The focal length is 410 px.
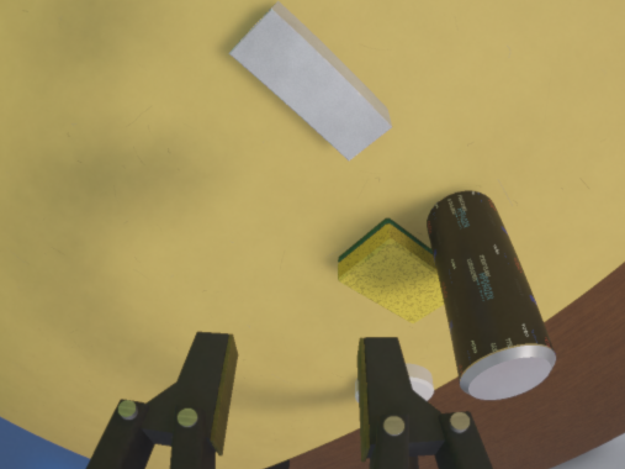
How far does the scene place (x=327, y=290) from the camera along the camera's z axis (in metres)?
0.345

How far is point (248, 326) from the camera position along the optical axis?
38.7 centimetres

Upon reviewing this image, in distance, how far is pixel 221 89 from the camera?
0.232 meters

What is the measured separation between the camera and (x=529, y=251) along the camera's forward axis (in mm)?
304

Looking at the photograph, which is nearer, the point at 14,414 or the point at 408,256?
the point at 408,256

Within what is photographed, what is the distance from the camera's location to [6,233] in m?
0.327

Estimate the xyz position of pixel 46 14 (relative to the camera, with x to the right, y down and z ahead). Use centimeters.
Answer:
(-17.0, -13.7, 19.5)

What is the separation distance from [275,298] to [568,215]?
10.06 inches

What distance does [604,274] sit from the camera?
0.320 metres

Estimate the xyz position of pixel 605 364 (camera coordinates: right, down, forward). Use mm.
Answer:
(1845, 841, 2036)

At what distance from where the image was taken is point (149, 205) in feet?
0.964

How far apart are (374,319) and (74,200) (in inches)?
11.07

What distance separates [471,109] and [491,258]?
9.2cm

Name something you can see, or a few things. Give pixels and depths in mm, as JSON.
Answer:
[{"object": "sponge", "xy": [392, 272], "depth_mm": 290}, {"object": "block", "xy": [312, 82], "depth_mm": 200}, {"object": "can", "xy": [487, 299], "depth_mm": 197}]

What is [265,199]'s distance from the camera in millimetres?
285

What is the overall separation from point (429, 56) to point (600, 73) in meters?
0.118
